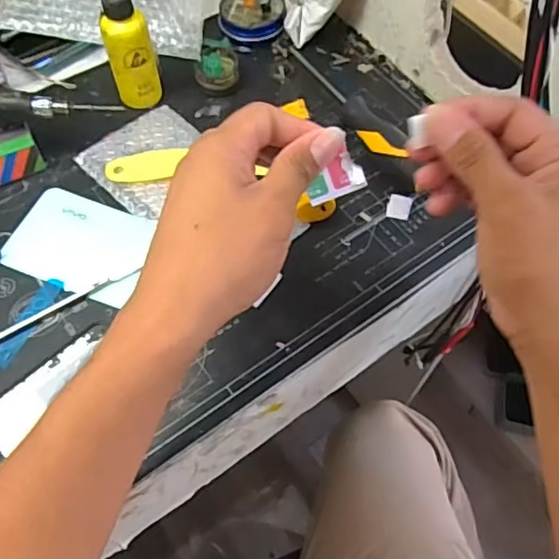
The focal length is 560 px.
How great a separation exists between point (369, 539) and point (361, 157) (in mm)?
348

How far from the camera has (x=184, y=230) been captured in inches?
10.44

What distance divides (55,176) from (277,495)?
809mm

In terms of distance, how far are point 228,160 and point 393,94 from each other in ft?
0.906

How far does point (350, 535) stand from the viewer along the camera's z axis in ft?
1.731

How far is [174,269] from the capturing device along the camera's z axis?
26.1cm

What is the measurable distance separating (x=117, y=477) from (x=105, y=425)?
0.109 feet

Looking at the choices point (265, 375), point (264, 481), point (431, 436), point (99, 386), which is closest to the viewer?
point (99, 386)

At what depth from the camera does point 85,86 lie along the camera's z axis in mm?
498

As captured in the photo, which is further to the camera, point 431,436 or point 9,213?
point 431,436

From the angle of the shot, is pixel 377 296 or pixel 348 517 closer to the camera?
pixel 377 296

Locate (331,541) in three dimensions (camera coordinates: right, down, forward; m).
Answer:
(0.051, 0.255, 0.540)

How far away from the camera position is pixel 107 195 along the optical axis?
0.439 meters

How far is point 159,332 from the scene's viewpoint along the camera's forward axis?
10.05 inches

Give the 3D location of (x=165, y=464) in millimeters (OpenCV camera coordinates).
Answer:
(-71, 116, 351)

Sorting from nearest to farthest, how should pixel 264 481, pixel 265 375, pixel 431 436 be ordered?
pixel 265 375, pixel 431 436, pixel 264 481

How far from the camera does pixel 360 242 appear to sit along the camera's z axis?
424mm

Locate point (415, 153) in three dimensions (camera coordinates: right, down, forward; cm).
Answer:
(7.4, -6.9, 30.4)

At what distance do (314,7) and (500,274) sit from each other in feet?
1.100

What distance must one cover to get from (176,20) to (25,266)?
25.9 cm

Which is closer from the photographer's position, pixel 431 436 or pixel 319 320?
pixel 319 320

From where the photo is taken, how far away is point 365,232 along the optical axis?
0.429 meters

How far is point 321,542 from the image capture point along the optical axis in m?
0.552
